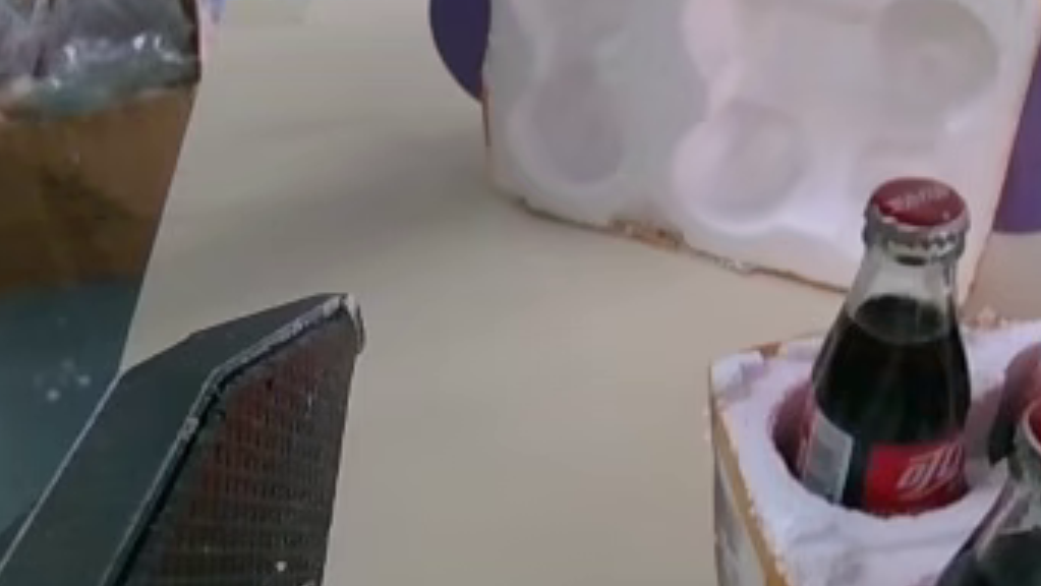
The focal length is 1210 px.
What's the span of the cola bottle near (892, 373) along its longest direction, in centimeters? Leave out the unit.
10.0
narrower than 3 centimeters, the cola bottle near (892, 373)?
no
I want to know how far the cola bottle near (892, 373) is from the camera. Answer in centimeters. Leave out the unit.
34.5
